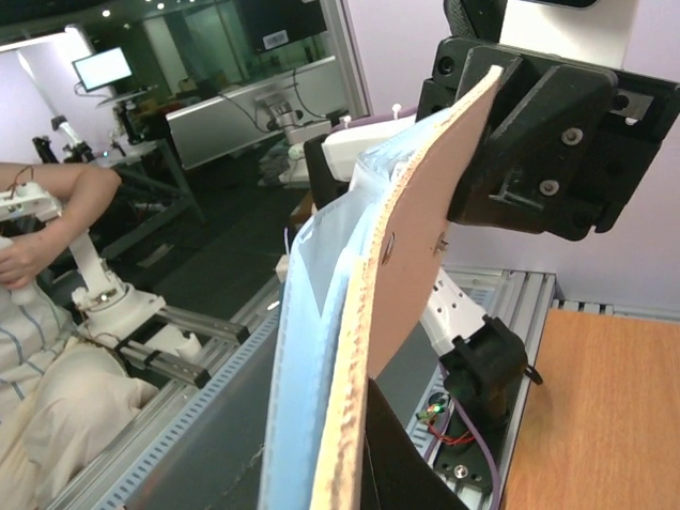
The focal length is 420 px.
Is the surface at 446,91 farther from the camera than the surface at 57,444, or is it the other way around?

the surface at 57,444

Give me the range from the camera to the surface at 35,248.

793 mm

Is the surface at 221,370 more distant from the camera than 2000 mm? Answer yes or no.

no

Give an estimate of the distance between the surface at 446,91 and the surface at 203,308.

2474 mm

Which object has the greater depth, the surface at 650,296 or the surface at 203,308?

the surface at 203,308

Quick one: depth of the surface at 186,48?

3486 mm

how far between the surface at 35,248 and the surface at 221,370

431 mm

